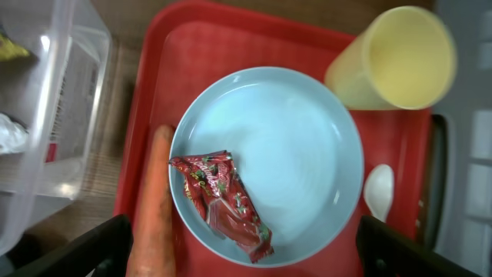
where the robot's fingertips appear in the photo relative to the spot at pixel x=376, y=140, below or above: Below.
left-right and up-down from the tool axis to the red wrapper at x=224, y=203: Left 1.9 cm, down 7.8 cm.
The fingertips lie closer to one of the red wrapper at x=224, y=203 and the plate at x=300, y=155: the red wrapper.
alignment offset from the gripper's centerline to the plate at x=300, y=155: Right 5.5 cm, down 5.4 cm.
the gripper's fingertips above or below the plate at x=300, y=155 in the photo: Below.
